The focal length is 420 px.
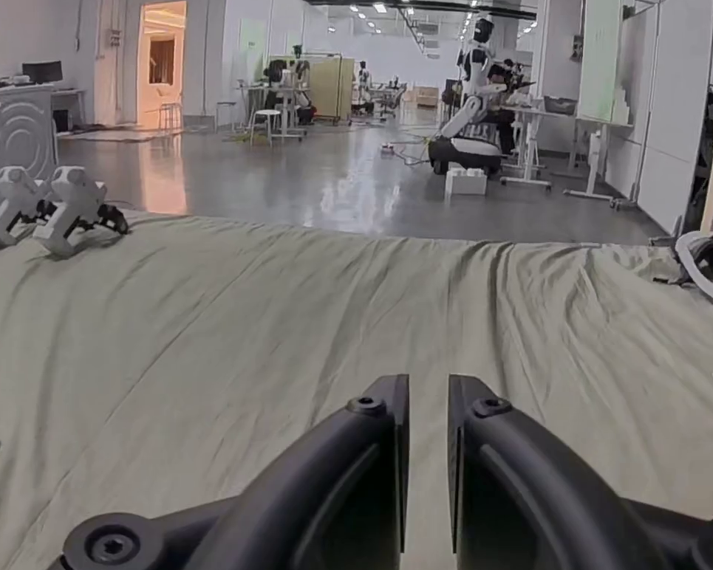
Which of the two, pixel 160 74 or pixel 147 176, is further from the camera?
pixel 160 74

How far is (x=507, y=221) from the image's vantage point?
273.8 cm

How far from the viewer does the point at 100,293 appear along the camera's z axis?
2.119ft

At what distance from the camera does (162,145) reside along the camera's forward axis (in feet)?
16.852

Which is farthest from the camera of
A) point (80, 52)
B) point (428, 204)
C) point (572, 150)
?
point (80, 52)

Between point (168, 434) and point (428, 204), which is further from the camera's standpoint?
point (428, 204)

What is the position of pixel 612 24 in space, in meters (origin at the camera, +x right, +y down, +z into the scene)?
(2.216, -2.250, 2.717)

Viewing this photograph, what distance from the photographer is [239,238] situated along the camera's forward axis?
90.5cm

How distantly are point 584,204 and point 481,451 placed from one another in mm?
3642

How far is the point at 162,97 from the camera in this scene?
6.407 meters

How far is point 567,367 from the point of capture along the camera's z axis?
50.1cm

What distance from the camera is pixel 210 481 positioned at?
0.356 metres

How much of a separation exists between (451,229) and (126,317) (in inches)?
88.35

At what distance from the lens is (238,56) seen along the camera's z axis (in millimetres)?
6156

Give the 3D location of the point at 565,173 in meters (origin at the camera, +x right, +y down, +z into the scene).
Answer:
(2.286, -1.180, 4.102)

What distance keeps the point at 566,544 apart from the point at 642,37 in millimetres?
4012

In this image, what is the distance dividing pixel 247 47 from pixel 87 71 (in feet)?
9.192

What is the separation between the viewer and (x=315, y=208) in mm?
3017

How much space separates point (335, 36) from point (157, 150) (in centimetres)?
360.1

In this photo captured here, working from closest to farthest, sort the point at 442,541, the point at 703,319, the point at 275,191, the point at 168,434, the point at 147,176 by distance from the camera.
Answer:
the point at 442,541, the point at 168,434, the point at 703,319, the point at 275,191, the point at 147,176

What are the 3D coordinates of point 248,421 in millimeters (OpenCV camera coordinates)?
(-115, 146, 429)

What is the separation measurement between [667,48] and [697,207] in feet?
4.017

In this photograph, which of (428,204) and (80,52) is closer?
(428,204)
